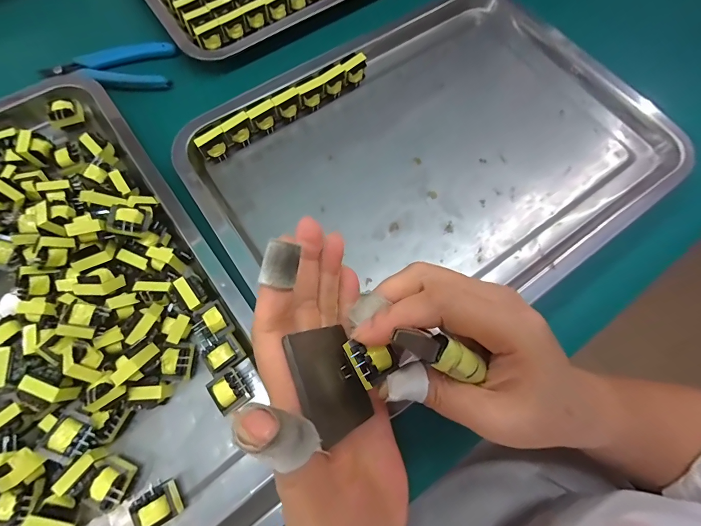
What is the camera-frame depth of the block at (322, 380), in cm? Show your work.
Edge pixels: (287, 334), (329, 449)
Real span parallel to the image plane: about 5.8 cm
Span in pixels = sqrt((329 - 287)^2 + (449 - 334)^2) = 122 px
Focal length: about 340 px
Distance from the camera = focal length * real span / span in pixels = 340 * 5.8 / 122 = 16.2 cm
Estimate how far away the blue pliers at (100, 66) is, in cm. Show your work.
Edge pixels: (40, 73), (176, 49)
Real span parallel to the image plane: about 12.7 cm
Span in pixels = sqrt((176 - 40)^2 + (73 - 49)^2) = 138 px
Distance from the camera = focal length * real span / span in pixels = 340 * 12.7 / 138 = 31.3 cm
